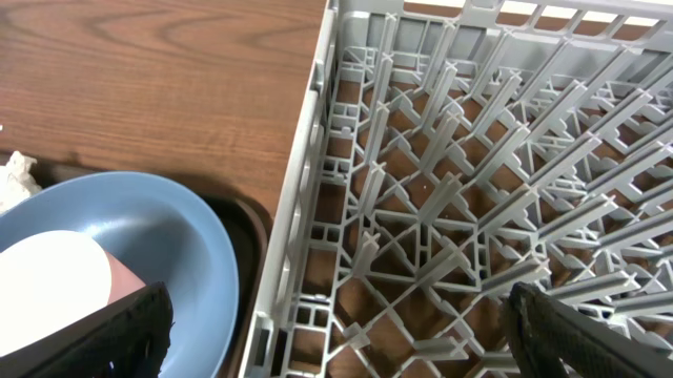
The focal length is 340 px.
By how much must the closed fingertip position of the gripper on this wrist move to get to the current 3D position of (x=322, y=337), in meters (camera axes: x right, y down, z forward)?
(-0.008, 0.082, 0.170)

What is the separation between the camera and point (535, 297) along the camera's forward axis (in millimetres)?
81

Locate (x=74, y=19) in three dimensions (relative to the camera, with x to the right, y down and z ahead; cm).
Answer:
(-32.2, -20.9, 41.9)

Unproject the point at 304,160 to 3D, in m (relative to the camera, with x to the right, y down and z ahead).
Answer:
(-0.019, -0.018, 0.226)

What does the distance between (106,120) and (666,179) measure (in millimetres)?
562

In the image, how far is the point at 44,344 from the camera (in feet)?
0.208

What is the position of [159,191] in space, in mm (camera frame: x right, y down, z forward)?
(-140, 3, 274)

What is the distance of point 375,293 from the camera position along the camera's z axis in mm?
270

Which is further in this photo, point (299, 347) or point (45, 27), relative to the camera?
point (45, 27)

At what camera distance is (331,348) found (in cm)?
25.9

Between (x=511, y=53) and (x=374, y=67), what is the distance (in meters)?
0.149

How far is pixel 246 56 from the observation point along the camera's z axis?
1.319ft

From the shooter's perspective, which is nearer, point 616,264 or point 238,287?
point 238,287

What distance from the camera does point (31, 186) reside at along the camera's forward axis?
11.46 inches

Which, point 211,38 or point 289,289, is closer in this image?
point 289,289

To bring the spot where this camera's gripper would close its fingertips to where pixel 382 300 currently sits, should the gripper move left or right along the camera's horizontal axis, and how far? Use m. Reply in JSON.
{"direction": "right", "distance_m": 0.038}

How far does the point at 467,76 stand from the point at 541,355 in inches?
14.30

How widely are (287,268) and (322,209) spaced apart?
0.094 m

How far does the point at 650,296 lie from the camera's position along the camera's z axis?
242 millimetres

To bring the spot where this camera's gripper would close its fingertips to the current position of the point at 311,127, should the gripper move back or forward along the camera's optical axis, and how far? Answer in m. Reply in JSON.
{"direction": "forward", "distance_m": 0.147}

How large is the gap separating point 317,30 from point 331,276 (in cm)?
30.5

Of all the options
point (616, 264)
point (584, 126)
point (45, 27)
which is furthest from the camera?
point (45, 27)

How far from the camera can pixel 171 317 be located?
0.317 feet

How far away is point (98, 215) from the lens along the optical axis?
282 millimetres

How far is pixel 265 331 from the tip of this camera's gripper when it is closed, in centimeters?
11.2

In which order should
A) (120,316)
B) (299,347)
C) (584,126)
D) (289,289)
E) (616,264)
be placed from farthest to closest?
(584,126)
(616,264)
(299,347)
(289,289)
(120,316)

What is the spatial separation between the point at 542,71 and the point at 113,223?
43.4cm
